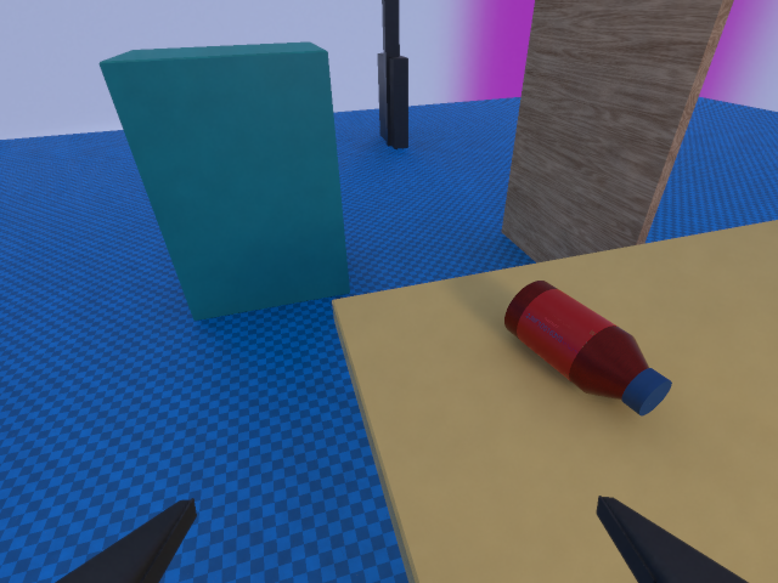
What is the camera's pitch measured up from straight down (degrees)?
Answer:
55°
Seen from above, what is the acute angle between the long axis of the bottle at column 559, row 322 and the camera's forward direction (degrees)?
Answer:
28°
